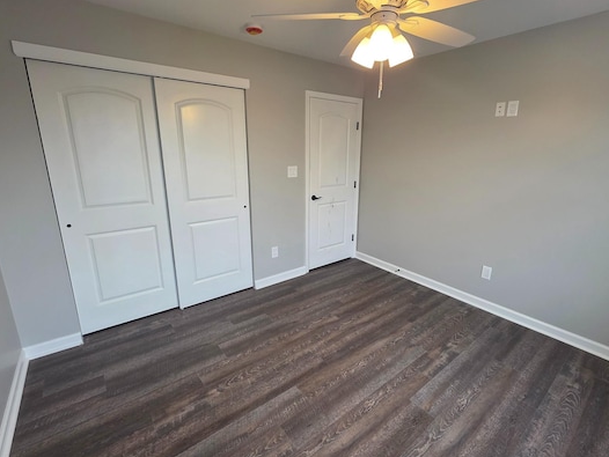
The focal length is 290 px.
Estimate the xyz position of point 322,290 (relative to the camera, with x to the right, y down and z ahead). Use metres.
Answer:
(0.20, 0.64, 3.01)

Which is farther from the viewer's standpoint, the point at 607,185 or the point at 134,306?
the point at 134,306

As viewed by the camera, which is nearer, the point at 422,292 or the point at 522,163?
the point at 522,163

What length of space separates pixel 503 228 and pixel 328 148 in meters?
1.89

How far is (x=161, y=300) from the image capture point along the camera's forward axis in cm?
262

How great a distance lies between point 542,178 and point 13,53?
141 inches

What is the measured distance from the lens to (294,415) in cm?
163

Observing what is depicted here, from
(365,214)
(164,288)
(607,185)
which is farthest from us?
(365,214)

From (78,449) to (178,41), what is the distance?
2.59m

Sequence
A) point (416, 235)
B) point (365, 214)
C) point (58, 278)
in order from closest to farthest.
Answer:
point (58, 278)
point (416, 235)
point (365, 214)

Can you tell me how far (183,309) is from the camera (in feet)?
8.88

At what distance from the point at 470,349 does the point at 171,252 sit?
2.51 m

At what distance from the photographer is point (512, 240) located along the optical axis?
2.34 m

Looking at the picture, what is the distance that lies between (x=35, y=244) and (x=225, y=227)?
1276mm

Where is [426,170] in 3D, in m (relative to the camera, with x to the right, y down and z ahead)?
(1.24, -0.59, 2.85)

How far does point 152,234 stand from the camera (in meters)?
2.44

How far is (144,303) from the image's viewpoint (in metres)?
2.54

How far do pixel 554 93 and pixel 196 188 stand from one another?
2.85m

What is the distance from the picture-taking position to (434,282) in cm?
298

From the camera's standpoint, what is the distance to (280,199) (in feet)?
9.98

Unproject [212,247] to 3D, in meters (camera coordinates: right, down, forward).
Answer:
(-0.84, 0.16, 2.75)

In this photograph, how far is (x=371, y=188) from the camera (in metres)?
3.48

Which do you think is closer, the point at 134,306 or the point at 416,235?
the point at 134,306
